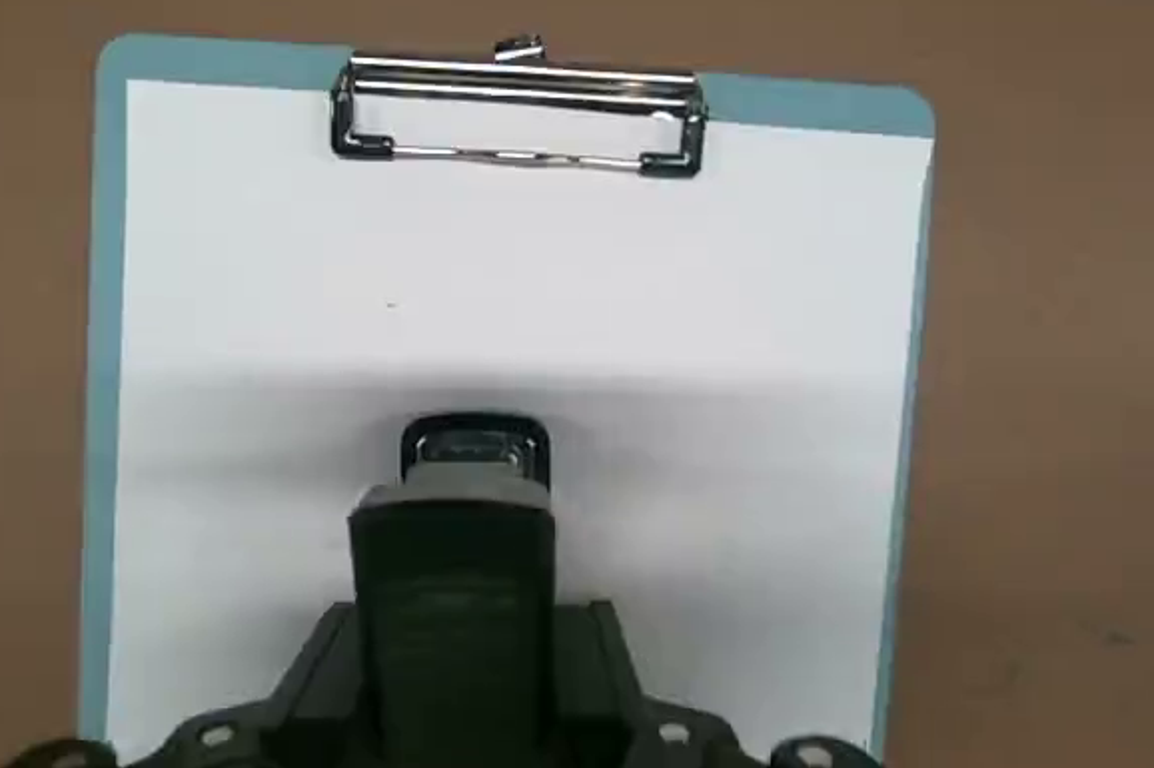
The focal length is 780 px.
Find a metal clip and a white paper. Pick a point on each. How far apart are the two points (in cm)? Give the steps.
Metal clip: at (518, 74), depth ≈ 19.9 cm
White paper: at (703, 334), depth ≈ 20.7 cm
Gap across the image ≈ 8.3 cm
Depth gap = 20.7 - 19.9 = 0.8 cm
Total distance = √(gap across the image² + depth gap²) = √(8.3² + 0.8²) = 8.3 cm
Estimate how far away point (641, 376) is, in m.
0.207
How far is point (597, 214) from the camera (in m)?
0.204
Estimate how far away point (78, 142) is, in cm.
20.1
